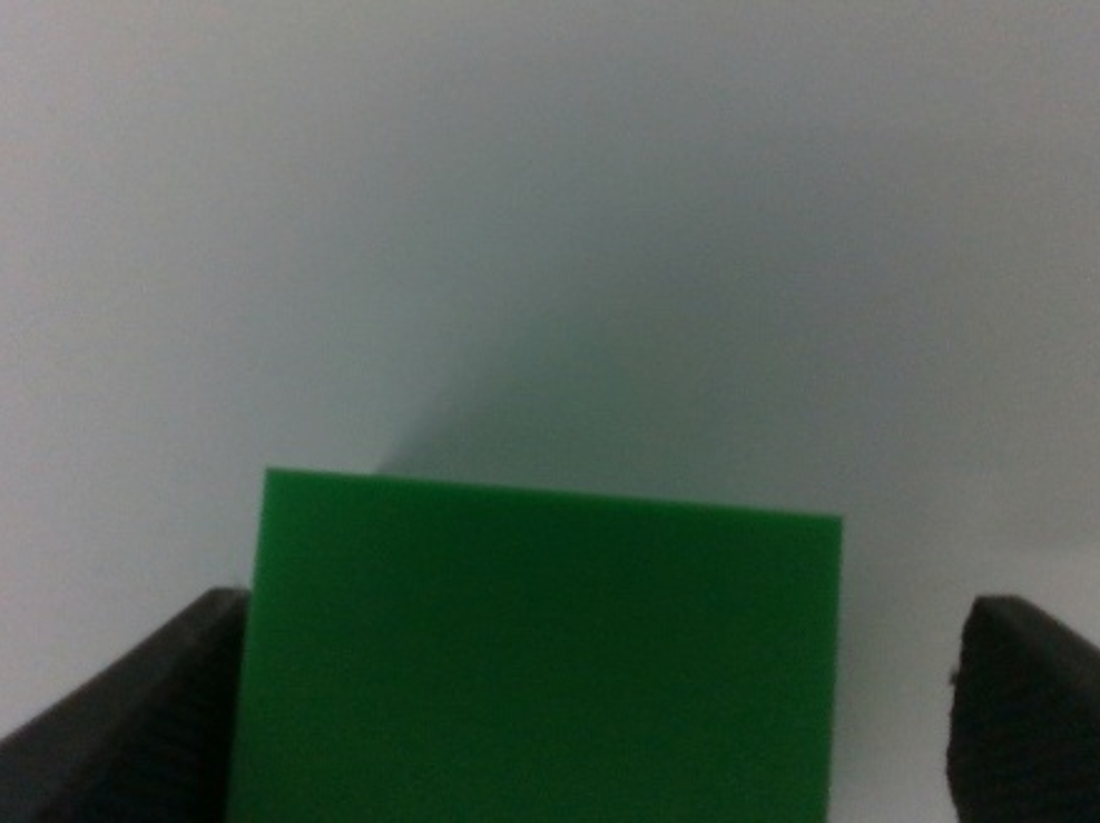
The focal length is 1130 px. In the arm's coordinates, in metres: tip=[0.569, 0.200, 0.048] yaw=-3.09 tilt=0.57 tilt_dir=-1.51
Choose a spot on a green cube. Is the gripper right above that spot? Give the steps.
Green cube: pixel (551, 648)
Where the gripper would land: (606, 683)
Error right in the image: about -0.005 m
Error up in the image: about 0.003 m
Image right, in the arm's axes = (cos(yaw), sin(yaw)) = (cos(-3.09), sin(-3.09)) = (-0.999, -0.052)
Image up, in the arm's axes = (-sin(yaw), cos(yaw)) = (0.052, -0.999)
Move = error right * image right + error up * image up = -0.005 * (-0.999, -0.052) + 0.003 * (0.052, -0.999) = (0.005, -0.003) m
New position = tip + move = (0.569, 0.200) + (0.005, -0.003) = (0.574, 0.197) m
Length of the move = sqrt(0.005^2 + (-0.003)^2) = 0.006 m
Lined up (within 0.02 m)? 0.006 < 0.02, so yes
